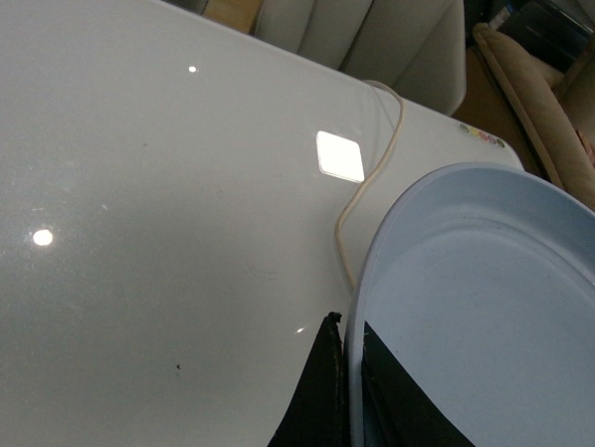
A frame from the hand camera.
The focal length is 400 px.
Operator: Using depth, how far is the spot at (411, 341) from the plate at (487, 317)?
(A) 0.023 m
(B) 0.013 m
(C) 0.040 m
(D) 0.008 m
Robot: (C) 0.040 m
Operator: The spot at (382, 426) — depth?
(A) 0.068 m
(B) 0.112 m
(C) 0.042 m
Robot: (A) 0.068 m
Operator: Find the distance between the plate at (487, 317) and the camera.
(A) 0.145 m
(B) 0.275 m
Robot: (A) 0.145 m
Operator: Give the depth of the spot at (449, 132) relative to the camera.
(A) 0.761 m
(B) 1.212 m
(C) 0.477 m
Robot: (A) 0.761 m
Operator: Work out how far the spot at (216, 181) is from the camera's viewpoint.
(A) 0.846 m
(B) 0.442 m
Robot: (B) 0.442 m
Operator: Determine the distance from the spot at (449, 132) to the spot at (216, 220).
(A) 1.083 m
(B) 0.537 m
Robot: (B) 0.537 m
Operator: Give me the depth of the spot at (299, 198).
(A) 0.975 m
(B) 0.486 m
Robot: (B) 0.486 m
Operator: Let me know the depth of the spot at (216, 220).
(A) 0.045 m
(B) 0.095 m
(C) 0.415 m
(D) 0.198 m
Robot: (C) 0.415 m
